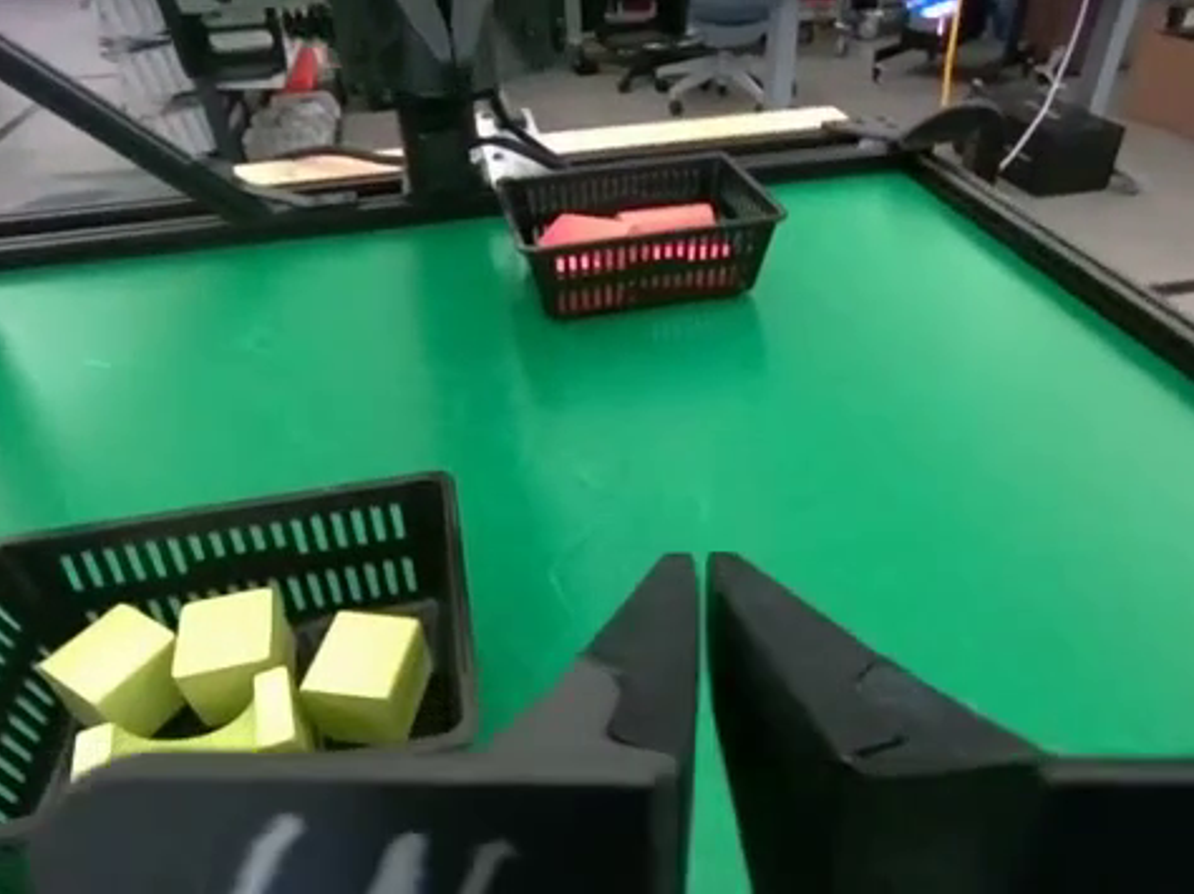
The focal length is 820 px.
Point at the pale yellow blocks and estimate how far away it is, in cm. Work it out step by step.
Location: (222, 656)
Edge pixels: (220, 597), (244, 708)
Span in pixels = sqrt((244 - 220)^2 + (708 - 597)^2) = 114 px
Actual span: about 3.6 cm
Distance = focal length * actual span / span in pixels = 820 * 3.6 / 114 = 25.9 cm
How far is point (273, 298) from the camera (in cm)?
51.0
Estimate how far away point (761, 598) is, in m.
0.090
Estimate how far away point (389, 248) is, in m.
0.564
